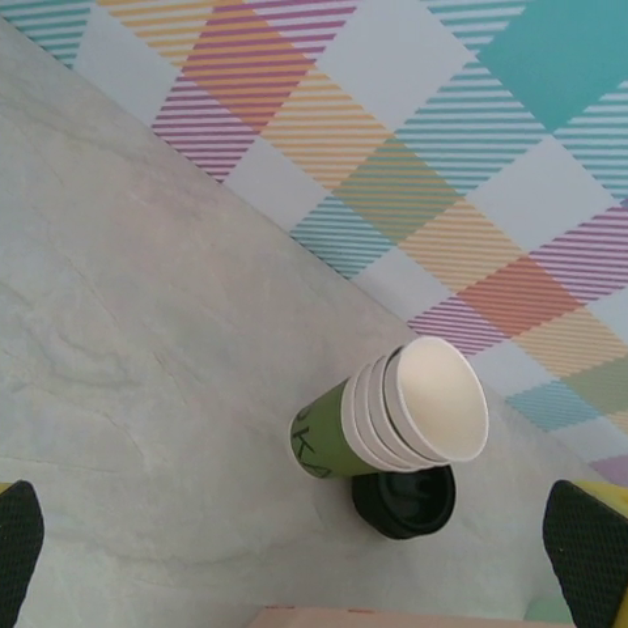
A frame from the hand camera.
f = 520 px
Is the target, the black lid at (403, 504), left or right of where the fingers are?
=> right
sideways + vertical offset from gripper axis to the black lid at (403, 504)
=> right: 103 mm; down: 277 mm
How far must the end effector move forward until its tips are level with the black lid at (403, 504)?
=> 266 mm
